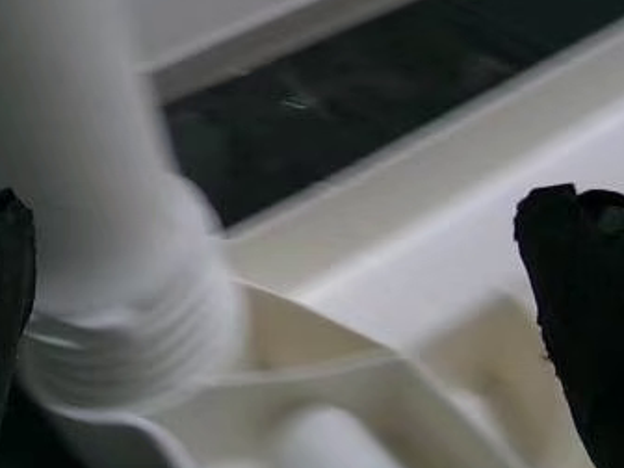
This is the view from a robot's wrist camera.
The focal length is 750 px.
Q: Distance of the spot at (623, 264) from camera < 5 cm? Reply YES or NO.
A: NO
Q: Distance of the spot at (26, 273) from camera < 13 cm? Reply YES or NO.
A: YES
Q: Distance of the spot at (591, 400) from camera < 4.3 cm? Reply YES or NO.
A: NO
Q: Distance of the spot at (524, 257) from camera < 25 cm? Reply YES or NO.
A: YES
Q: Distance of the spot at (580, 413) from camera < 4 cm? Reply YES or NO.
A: NO
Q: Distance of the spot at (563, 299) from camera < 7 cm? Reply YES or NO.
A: NO
